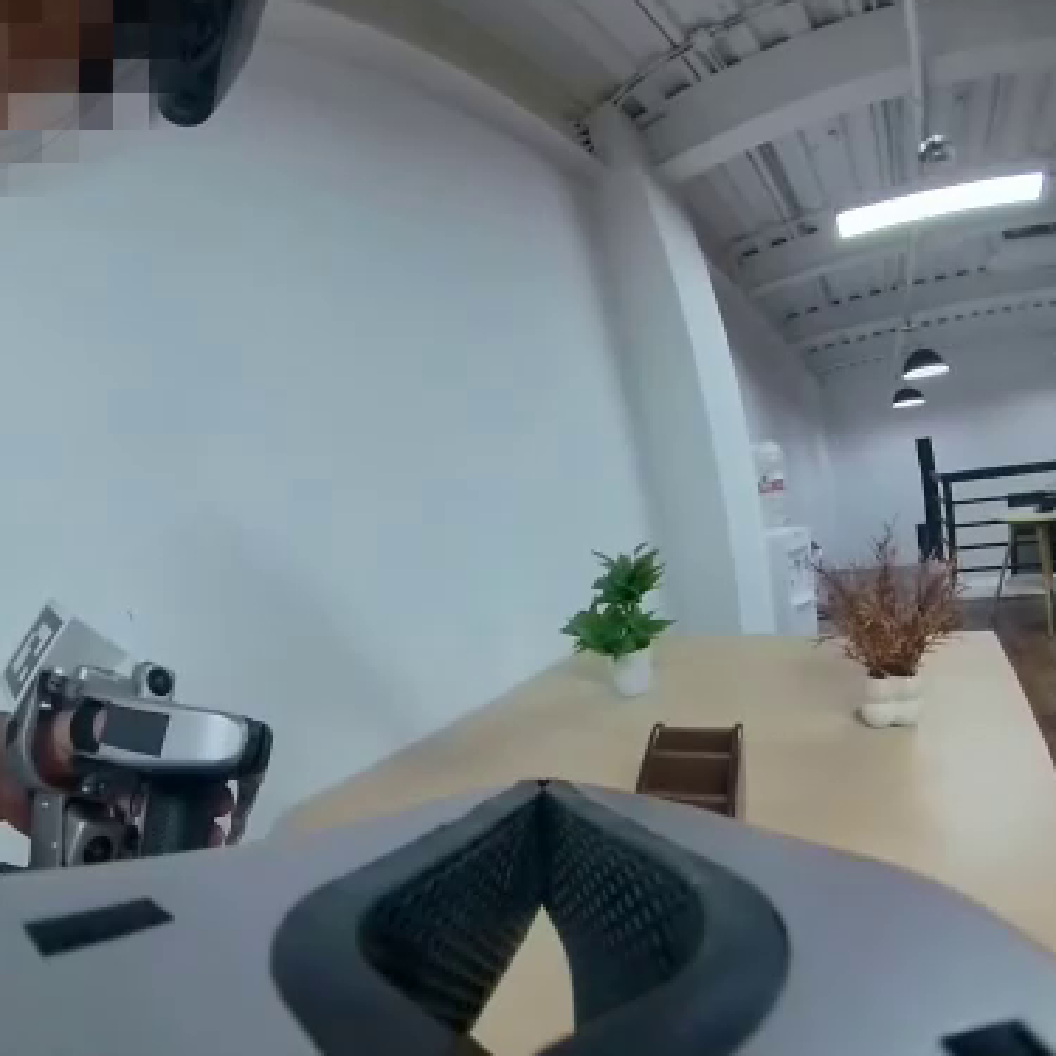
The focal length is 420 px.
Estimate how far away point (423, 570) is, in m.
0.82
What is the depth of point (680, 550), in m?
1.49
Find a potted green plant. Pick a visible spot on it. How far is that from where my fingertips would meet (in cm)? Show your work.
Where the fingertips would meet: at (531, 769), depth ~ 10.7 cm
Potted green plant: at (618, 626), depth ~ 75.4 cm
Ahead = object depth - fingertip depth = 75.4 - 10.7 = 64.7 cm
Right of the fingertips ~ 11.5 cm
Down from the fingertips ~ 5.0 cm
Straight-line distance = sqrt(ahead**2 + right**2 + down**2) = sqrt(64.7**2 + 11.5**2 + 5.0**2) = 65.9 cm
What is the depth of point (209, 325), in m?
0.54
